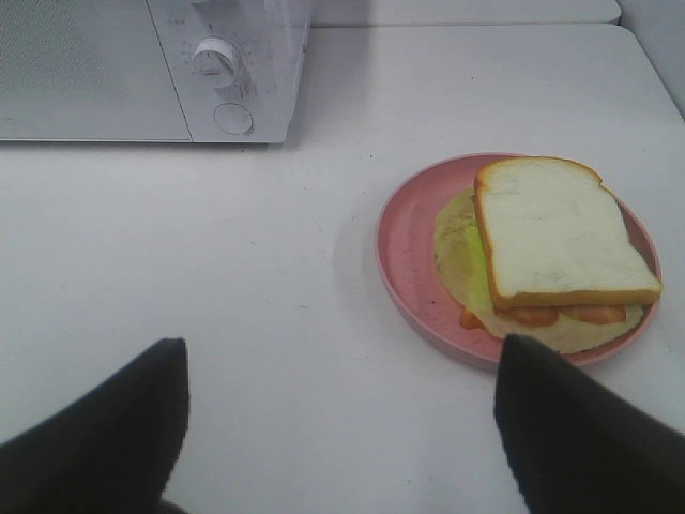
A gripper closing on the round button located at <231, 117> needs an opening of about 3.5 cm.
Between the microwave located at <96, 70> and the round button located at <231, 117>, the distance is 12.0 cm.
